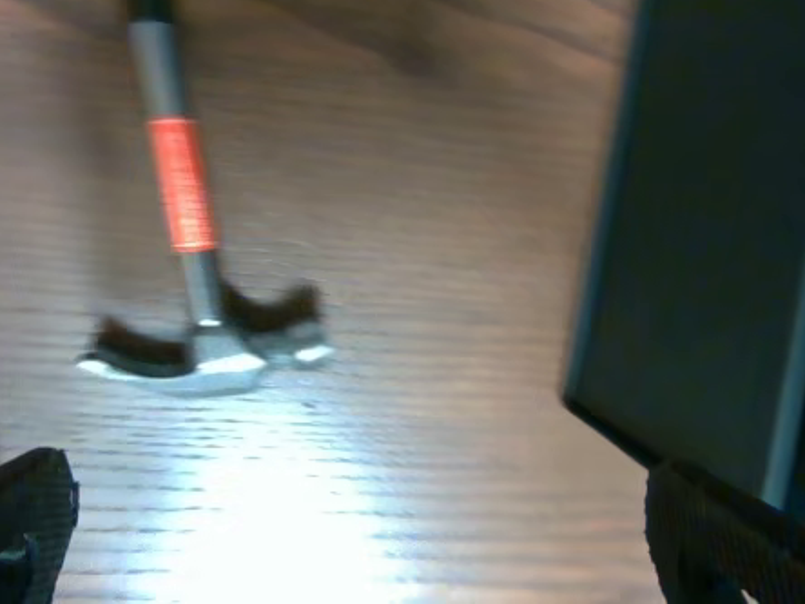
Operator: What direction, left or right, puts the gripper in line with the hammer? Return JSON.
Robot: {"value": "left"}
Operator: From the tips of the fingers, how far forward along the approach axis is the hammer? [m] Return JSON.
Robot: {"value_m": 0.064}
